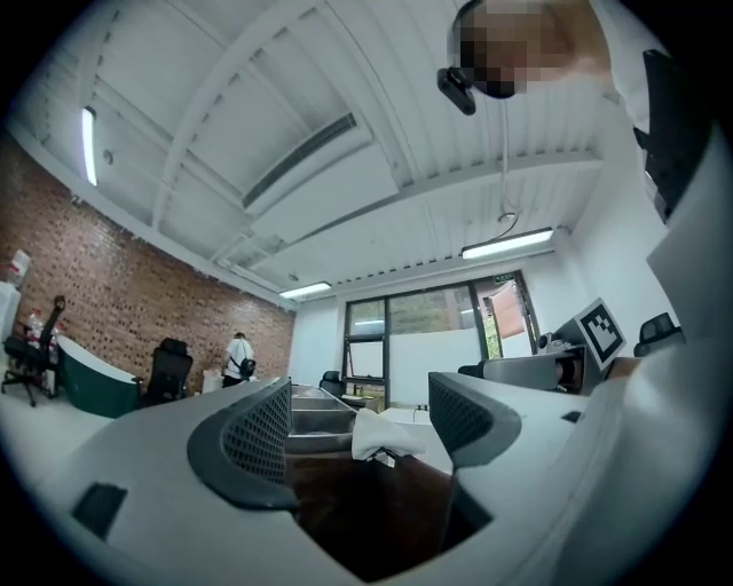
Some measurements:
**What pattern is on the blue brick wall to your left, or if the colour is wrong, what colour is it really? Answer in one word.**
Brown

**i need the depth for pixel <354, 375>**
3.29m, roughly.

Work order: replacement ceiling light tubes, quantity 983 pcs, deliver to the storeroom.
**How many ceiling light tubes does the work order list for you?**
The work order lists 983 pcs of ceiling light tubes.

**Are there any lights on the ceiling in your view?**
Yes, there are.

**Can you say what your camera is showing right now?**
It's a wide fisheye view of an office-like room with a brick wall, chairs and windows, with a white cloth between dark gripper jaws in the foreground.

